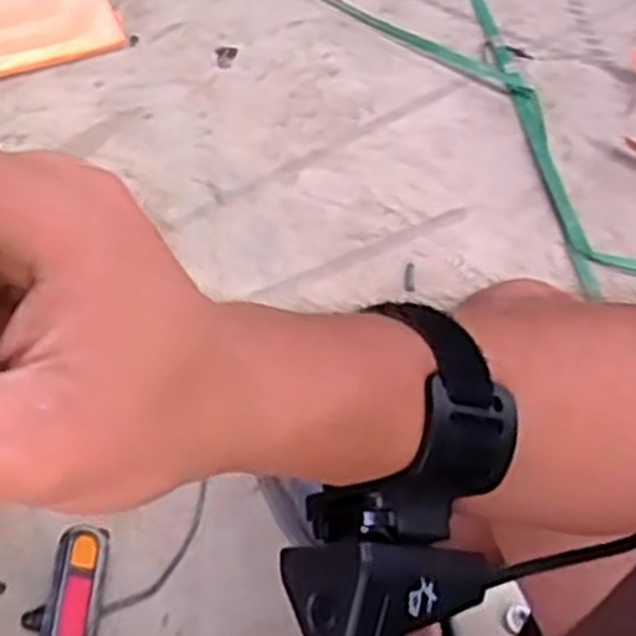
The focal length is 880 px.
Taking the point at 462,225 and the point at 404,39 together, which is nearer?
the point at 462,225

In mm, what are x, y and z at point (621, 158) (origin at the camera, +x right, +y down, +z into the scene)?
(389, -213, 1190)

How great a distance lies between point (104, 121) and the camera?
110.5 centimetres

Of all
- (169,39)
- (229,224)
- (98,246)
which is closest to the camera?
(98,246)

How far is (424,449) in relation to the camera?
266 millimetres

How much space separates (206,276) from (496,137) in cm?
47.1

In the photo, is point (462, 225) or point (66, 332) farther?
point (462, 225)

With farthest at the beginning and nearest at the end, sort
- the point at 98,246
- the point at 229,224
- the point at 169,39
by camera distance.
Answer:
the point at 169,39
the point at 229,224
the point at 98,246

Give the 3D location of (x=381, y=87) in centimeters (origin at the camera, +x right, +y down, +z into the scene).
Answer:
(8.5, -32.2, 121.4)

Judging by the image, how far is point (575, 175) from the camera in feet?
3.791

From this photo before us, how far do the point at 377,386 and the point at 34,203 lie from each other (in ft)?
0.391

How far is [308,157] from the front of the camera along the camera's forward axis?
1105 mm

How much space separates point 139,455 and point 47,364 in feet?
0.098

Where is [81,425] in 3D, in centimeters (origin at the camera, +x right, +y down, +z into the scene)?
(-4.9, 2.2, 17.6)

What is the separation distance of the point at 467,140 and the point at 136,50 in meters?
0.465

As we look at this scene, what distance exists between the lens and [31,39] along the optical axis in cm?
111.4

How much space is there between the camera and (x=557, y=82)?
127.8 cm

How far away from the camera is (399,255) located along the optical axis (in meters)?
1.032

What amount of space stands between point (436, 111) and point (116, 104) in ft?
1.422

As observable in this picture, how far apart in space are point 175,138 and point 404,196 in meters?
0.294

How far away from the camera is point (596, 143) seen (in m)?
1.203

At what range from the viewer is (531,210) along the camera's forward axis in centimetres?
110.4
